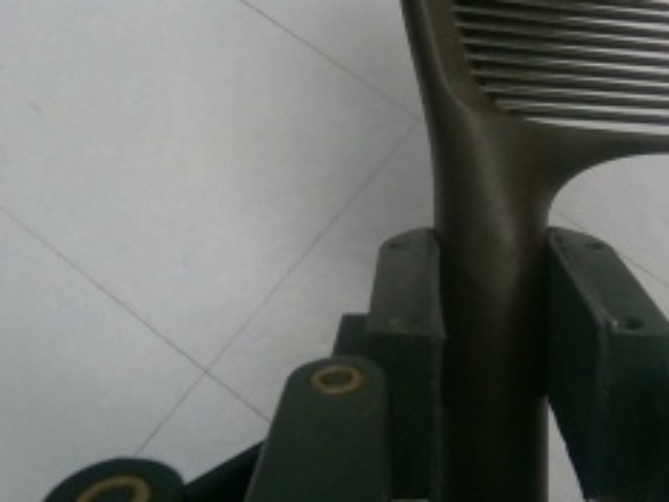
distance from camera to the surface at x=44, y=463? about 16.5cm
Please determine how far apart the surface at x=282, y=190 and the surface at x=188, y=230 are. about 2.8cm
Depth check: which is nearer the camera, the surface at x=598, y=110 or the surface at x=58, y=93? the surface at x=598, y=110
